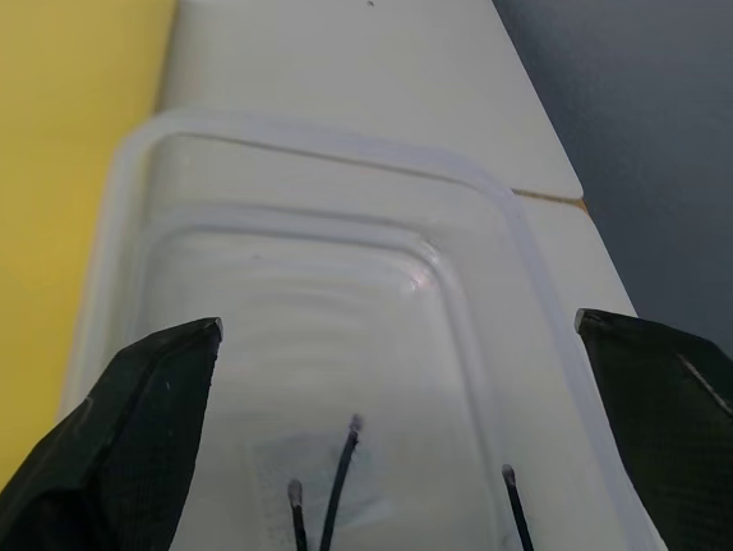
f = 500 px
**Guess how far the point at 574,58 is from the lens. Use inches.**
17 in

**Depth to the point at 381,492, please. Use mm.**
165 mm

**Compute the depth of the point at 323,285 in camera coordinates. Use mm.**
205 mm

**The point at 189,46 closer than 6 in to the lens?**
no

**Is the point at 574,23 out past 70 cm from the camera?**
no

